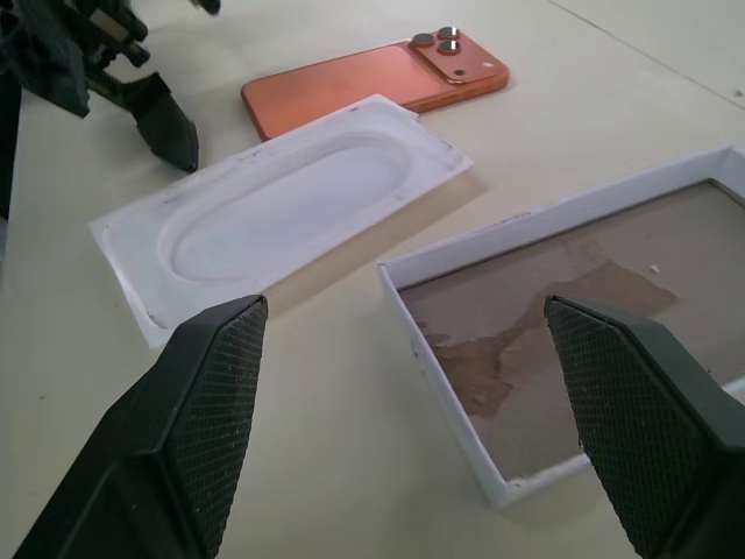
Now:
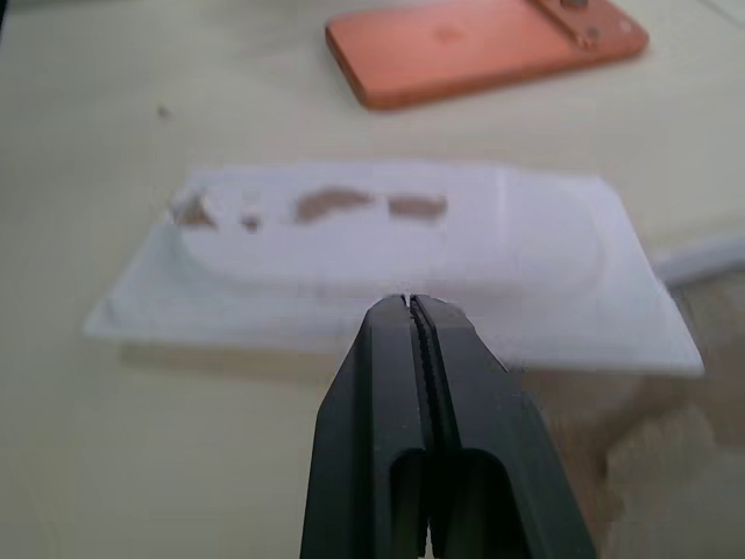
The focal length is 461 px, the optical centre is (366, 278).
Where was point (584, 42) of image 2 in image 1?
[454, 81]
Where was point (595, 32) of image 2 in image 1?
[462, 72]
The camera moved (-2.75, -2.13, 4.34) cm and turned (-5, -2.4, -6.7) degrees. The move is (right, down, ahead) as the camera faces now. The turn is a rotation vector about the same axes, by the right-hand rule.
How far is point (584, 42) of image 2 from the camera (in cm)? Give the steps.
Match in image 1: (454, 81)
Lens distortion: small
With the camera's turn undone = (454, 81) rotated by (5, 2.4, 6.7) degrees = (504, 43)
Parallax in x = 504 - 584 = -80 px
Pixels from centre = 504 - 366 = 138 px
Depth = (focal length × move right - pixels from centre × move ahead) / parallax = (461 × (-2.75) - 138 × 4.34) / (-80) = (-1267.75 - 598.92) / (-80) = -1866.67 / (-80) = 23.3 cm
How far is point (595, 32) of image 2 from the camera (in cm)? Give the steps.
Match in image 1: (462, 72)
Lens distortion: small
With the camera's turn undone = (462, 72) rotated by (5, 2.4, 6.7) degrees = (514, 34)
Parallax in x = 514 - 595 = -81 px
Pixels from centre = 514 - 366 = 148 px
Depth = (focal length × move right - pixels from centre × move ahead) / parallax = (461 × (-2.75) - 148 × 4.34) / (-81) = (-1267.75 - 642.32) / (-81) = -1910.07 / (-81) = 23.6 cm
